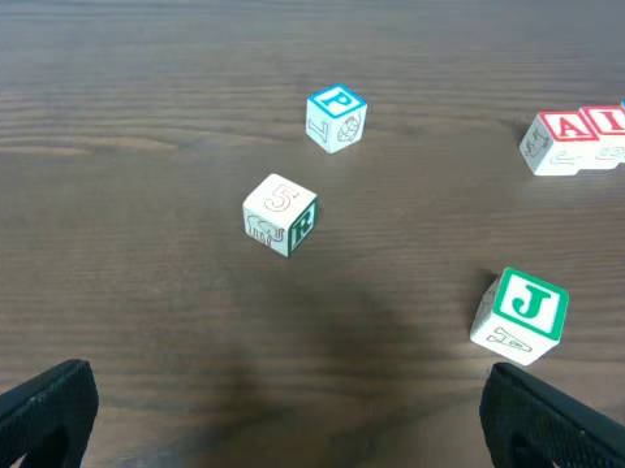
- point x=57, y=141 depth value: 29.1 centimetres
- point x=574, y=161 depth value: 28.8 centimetres
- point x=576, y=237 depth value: 26.5 centimetres
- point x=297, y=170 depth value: 28.5 centimetres
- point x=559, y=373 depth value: 21.3 centimetres
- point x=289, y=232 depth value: 22.4 centimetres
